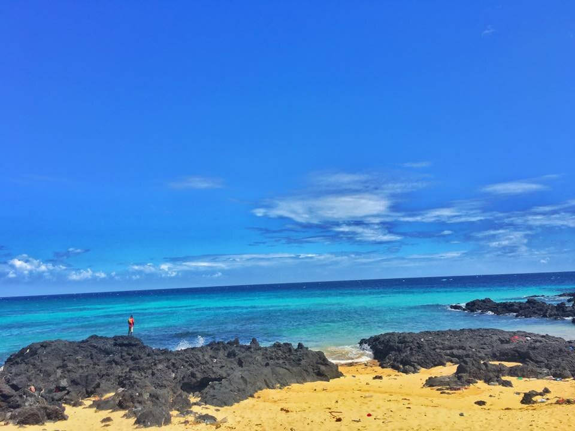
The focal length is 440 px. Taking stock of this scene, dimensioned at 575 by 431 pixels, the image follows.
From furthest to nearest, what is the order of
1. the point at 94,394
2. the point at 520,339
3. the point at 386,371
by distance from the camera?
the point at 520,339
the point at 386,371
the point at 94,394

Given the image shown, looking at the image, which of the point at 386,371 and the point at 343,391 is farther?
the point at 386,371

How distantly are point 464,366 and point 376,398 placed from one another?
181 inches

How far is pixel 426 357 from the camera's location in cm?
1973

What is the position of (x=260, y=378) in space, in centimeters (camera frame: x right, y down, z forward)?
(-99, 604, 1609)

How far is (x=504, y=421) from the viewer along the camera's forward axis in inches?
450

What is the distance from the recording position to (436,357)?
19625mm

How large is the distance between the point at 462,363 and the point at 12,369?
61.5 ft

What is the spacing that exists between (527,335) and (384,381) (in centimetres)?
1252

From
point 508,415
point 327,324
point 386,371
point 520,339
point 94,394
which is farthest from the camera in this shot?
point 327,324

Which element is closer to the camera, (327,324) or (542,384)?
(542,384)

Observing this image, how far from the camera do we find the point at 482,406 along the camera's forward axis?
13109 mm

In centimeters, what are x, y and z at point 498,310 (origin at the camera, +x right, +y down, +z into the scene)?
(2189, 993, 4525)

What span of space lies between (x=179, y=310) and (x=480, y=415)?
55.2 m

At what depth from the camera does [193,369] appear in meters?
16.1

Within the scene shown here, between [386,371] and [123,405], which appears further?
[386,371]

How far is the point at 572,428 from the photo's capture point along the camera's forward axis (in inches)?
412

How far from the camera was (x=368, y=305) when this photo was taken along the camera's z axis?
56.9 metres

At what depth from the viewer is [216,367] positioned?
1670 centimetres

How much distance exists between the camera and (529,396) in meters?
13.5

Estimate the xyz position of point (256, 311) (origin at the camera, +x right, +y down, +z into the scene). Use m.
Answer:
(-3.84, 11.96, 54.16)

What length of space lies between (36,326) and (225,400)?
42.4 meters

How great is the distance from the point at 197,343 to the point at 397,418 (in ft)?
64.3
